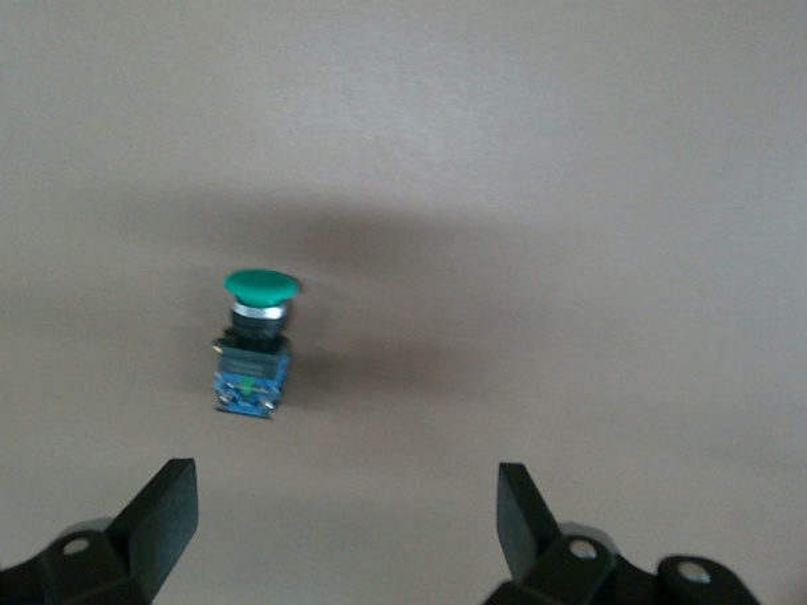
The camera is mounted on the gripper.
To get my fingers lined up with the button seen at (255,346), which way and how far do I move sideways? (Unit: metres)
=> Left by 0.060 m
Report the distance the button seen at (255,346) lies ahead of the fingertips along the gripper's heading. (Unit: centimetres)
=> 12.2 cm
